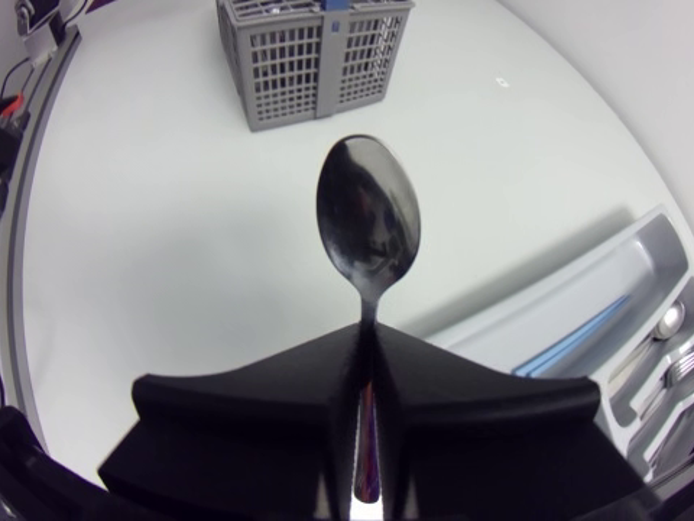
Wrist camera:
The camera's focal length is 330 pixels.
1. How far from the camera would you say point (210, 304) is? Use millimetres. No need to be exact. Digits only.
222
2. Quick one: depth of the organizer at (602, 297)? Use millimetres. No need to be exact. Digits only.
254
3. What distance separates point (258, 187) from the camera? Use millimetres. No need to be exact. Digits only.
261
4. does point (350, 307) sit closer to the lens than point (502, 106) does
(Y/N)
Y
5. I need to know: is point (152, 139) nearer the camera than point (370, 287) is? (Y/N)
N
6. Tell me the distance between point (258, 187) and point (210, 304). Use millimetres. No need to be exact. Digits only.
103
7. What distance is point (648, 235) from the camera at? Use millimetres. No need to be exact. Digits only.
269
